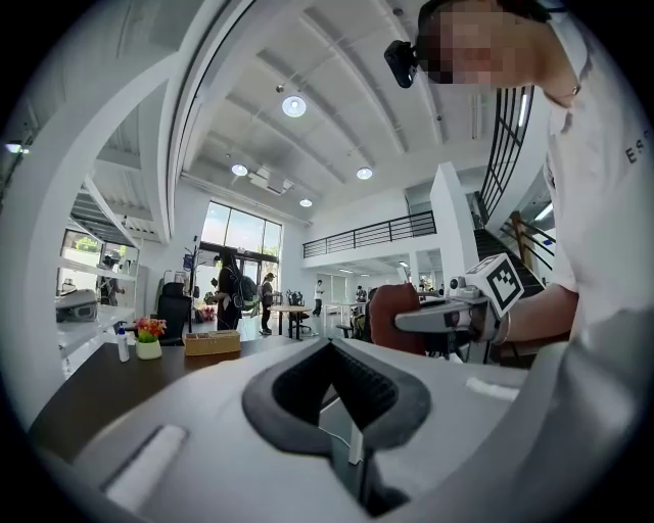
Q1. How far back from the lens is the point at (257, 251)? Round it.
A1. 6.8 m

Q2. Looking from the camera, how much further away is the point at (338, 138) than the point at (461, 193)? Round it.
A2. 3.9 m

Q3. What's the range from the camera to the point at (413, 263)? Round it.
A3. 4.7 m

Q4. Depth ordering question: the point at (199, 199) in front of the point at (245, 348) relative to the camera? (Y/N)
A4. N

Q5. Quick sanity check: the point at (400, 210) more than 10 m out from the camera? (Y/N)
A5. N

Q6. Based on this photo, what's the distance between the point at (245, 348) and the point at (461, 193)? Round it.
A6. 1.9 m

